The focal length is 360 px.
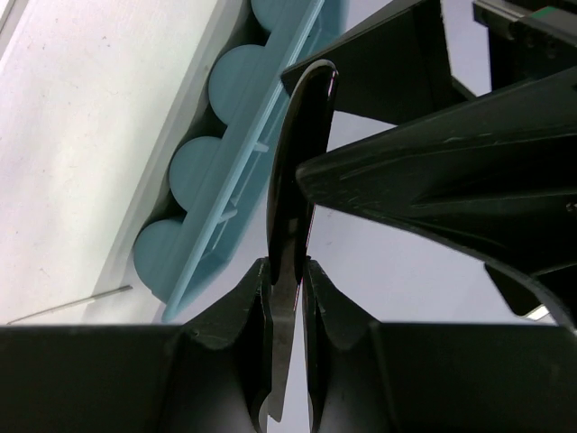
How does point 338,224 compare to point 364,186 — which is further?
point 338,224

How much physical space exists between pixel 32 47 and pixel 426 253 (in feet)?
2.211

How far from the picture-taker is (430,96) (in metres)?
0.176

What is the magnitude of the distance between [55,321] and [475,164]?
1.412 ft

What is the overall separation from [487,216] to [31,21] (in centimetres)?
24.3

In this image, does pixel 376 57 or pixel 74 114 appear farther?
pixel 74 114

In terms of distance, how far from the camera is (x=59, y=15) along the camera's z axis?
0.207 metres

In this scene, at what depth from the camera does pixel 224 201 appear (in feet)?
1.367

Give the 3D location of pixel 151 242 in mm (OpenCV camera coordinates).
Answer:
(-170, 35, 452)

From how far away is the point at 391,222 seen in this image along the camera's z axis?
10.5 centimetres

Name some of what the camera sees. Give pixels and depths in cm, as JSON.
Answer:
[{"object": "knife", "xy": [293, 153], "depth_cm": 11.0}, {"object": "tray", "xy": [225, 171], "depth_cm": 40.9}]

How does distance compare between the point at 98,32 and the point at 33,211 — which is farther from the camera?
the point at 33,211

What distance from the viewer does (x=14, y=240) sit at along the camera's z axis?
0.862 feet

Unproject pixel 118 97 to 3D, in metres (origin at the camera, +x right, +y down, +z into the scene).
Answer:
(-0.139, -0.098, 0.294)

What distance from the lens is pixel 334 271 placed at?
2.376ft

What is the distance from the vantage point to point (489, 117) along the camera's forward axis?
0.083 m

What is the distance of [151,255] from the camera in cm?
45.1

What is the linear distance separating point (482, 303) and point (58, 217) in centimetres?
72.8
